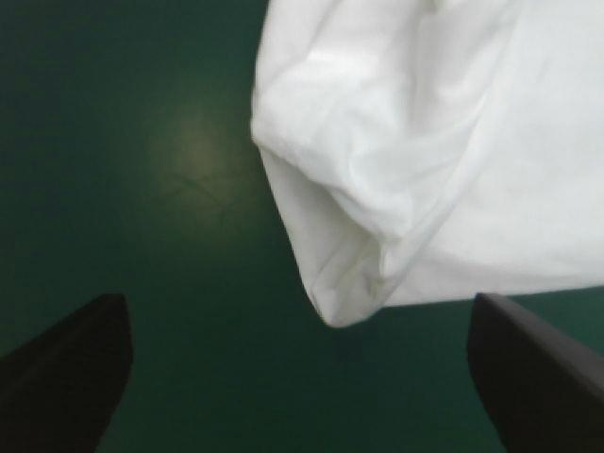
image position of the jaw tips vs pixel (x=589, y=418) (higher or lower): higher
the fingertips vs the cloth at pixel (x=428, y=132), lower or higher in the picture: lower
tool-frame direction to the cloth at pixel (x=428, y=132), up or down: up
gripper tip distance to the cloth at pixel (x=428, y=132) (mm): 91
